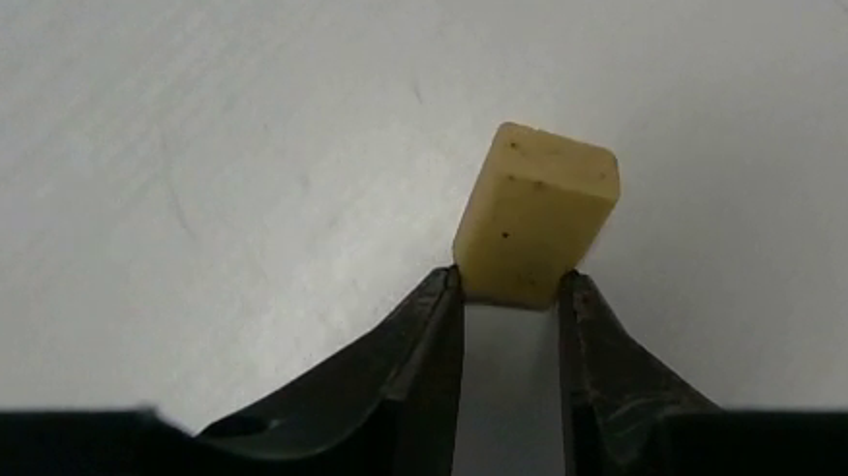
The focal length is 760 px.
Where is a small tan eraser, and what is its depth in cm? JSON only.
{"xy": [543, 198], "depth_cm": 12.4}
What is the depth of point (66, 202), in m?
0.143
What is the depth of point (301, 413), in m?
0.079
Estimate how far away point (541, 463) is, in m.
0.146
